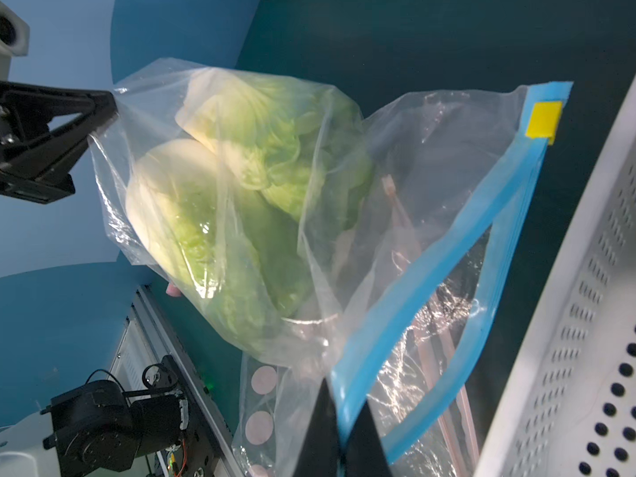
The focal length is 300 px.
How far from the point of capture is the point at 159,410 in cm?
41.9

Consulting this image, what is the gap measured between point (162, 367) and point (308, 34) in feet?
1.75

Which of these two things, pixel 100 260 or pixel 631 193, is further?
pixel 100 260

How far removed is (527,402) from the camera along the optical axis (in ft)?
0.46

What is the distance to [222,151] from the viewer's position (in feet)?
0.65

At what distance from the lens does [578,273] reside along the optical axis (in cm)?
13.8

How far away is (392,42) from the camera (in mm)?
343

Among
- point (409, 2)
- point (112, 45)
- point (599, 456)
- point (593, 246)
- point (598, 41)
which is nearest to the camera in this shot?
point (593, 246)

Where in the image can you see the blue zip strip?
[434,270]

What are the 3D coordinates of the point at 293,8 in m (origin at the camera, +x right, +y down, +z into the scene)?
(-0.043, -0.375, 0.506)

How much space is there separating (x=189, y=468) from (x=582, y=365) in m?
0.46

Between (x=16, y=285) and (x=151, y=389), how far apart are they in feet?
1.06

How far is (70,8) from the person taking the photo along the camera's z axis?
1.522ft

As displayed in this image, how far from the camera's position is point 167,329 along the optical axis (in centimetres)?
55.7

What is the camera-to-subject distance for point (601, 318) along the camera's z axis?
0.603 feet

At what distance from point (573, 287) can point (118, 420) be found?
1.508 ft

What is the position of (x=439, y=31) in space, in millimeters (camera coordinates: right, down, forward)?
(129, -205, 304)

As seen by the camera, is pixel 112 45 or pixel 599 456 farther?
pixel 112 45
